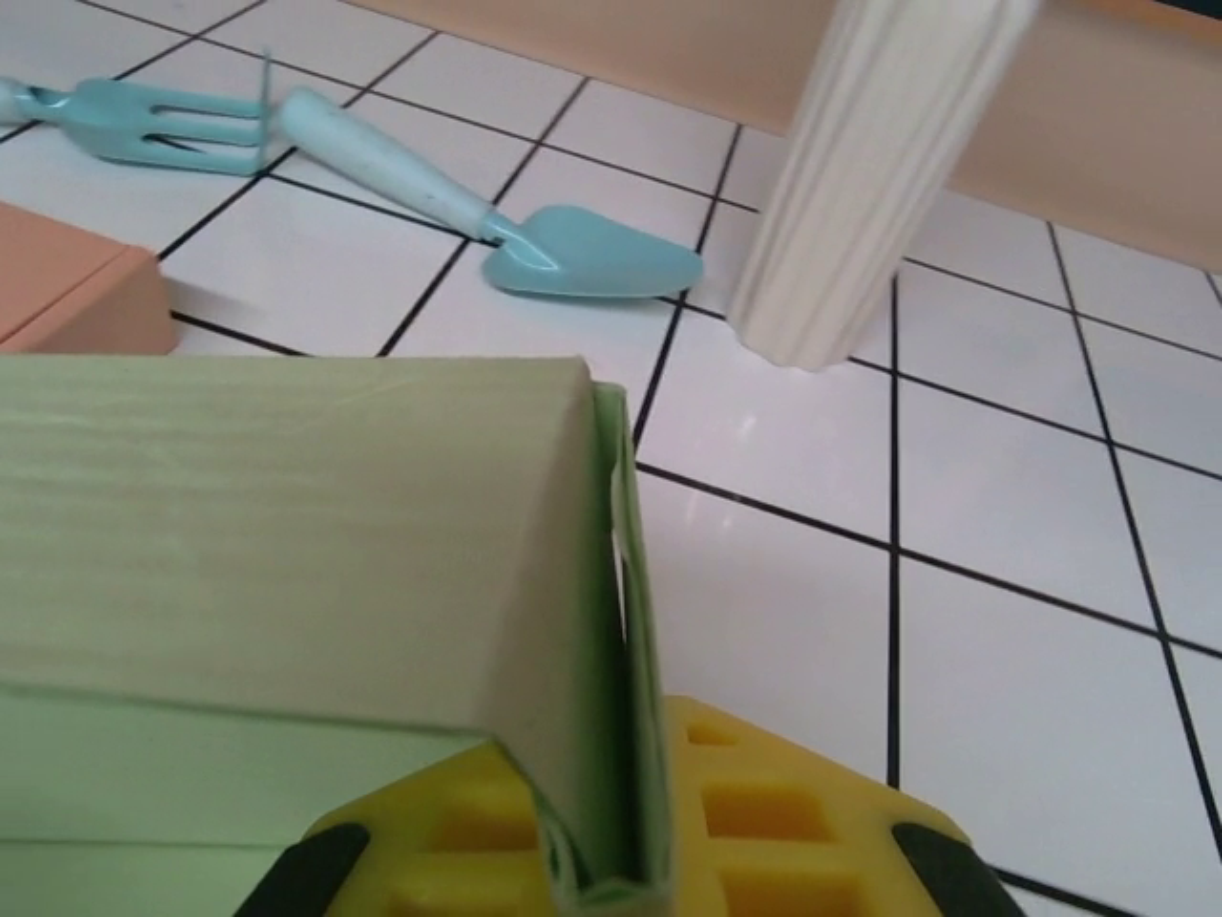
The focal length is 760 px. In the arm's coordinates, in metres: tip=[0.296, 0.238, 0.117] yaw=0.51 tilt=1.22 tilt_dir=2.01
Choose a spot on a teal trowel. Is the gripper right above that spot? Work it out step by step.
Teal trowel: at (566, 249)
Going straight down, the gripper lands: below the picture
Gap right in the picture ≈ -0.006 m
Gap up in the picture ≈ 0.259 m
Picture right, in the arm's axes = (cos(yaw), sin(yaw)) = (cos(0.51), sin(0.51)) = (0.873, 0.488)
Picture up, in the arm's axes = (-sin(yaw), cos(yaw)) = (-0.488, 0.873)
Move = gap right × picture right + gap up × picture up = -0.006 × (0.873, 0.488) + 0.259 × (-0.488, 0.873) = (-0.132, 0.223) m
Goal = tip + move = (0.296, 0.238) + (-0.132, 0.223) = (0.164, 0.461) m
Distance to move = √((-0.132)² + 0.223²) = 0.259 m
Lined up (within 0.02 m)? 0.259 ≥ 0.02, so no
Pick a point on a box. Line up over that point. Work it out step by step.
Box: at (83, 291)
Going straight down, the gripper lands: below the picture
Gap right in the picture ≈ -0.148 m
Gap up in the picture ≈ 0.148 m
Picture right, in the arm's axes = (cos(yaw), sin(yaw)) = (cos(0.51), sin(0.51)) = (0.873, 0.488)
Picture up, in the arm's axes = (-sin(yaw), cos(yaw)) = (-0.488, 0.873)
Move = gap right × picture right + gap up × picture up = -0.148 × (0.873, 0.488) + 0.148 × (-0.488, 0.873) = (-0.201, 0.057) m
Goal = tip + move = (0.296, 0.238) + (-0.201, 0.057) = (0.095, 0.295) m
Distance to move = √((-0.201)² + 0.057²) = 0.209 m
Lined up before moving (within 0.02 m)? 0.209 ≥ 0.02, so no
